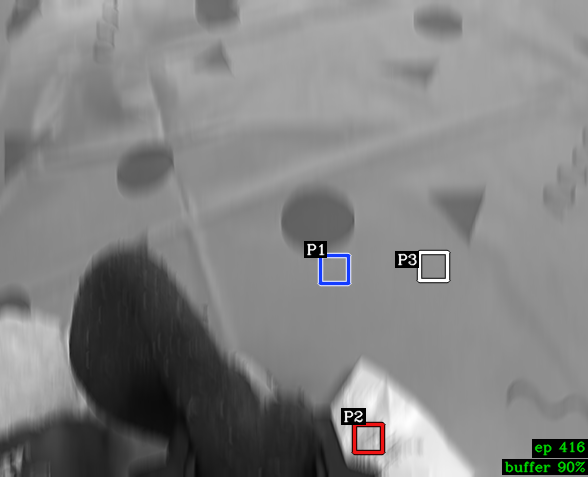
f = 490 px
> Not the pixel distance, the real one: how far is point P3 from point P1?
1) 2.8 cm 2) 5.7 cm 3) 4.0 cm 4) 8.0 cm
3
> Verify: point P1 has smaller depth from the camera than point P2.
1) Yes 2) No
2
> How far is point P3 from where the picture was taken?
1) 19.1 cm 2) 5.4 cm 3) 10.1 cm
1
